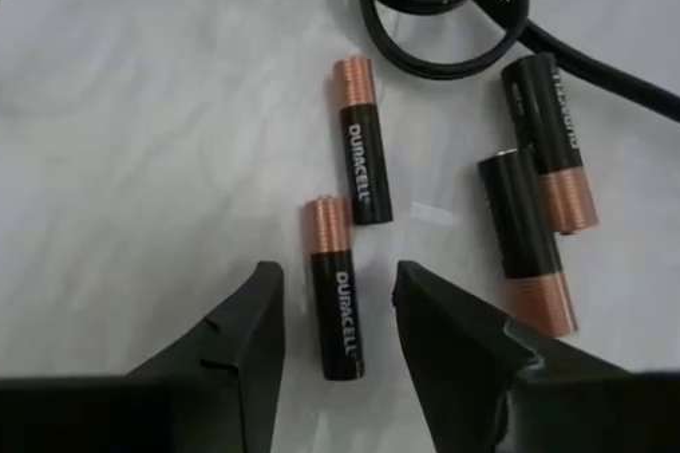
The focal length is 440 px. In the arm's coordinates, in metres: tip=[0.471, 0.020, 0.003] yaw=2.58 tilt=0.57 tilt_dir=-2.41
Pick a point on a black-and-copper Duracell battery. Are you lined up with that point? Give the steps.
Black-and-copper Duracell battery: at (530, 75)
Where the gripper would land: (343, 288)
Error right in the image ≈ 0.050 m
Error up in the image ≈ 0.056 m
Image right, in the arm's axes = (cos(yaw), sin(yaw)) = (cos(2.58), sin(2.58)) = (-0.846, 0.533)
Image up, in the arm's axes = (-sin(yaw), cos(yaw)) = (-0.533, -0.846)
Move = error right * image right + error up * image up = 0.050 * (-0.846, 0.533) + 0.056 * (-0.533, -0.846) = (-0.072, -0.021) m
Goal = tip + move = (0.471, 0.020) + (-0.072, -0.021) = (0.399, -0.001) m
Length of the move = sqrt((-0.072)^2 + (-0.021)^2) = 0.075 m
Lined up (within 0.02 m)? 0.075 >= 0.02, so no
